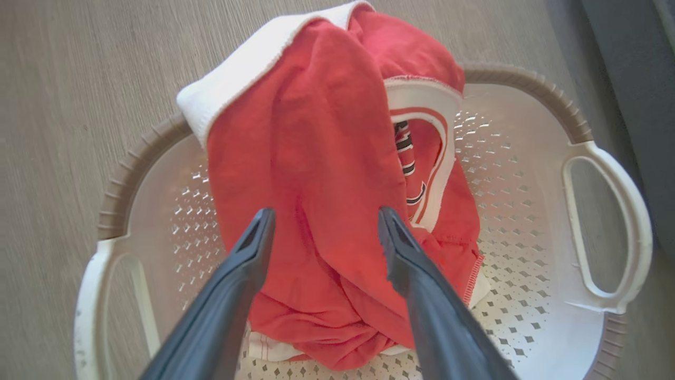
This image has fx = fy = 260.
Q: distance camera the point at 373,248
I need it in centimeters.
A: 18.8 centimeters
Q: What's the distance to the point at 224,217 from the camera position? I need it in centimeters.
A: 14.5 centimeters
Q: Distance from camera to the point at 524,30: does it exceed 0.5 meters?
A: no
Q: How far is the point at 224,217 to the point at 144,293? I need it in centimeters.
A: 5.7 centimeters
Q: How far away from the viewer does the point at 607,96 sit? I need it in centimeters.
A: 34.5 centimeters
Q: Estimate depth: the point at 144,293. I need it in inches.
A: 5.3 inches
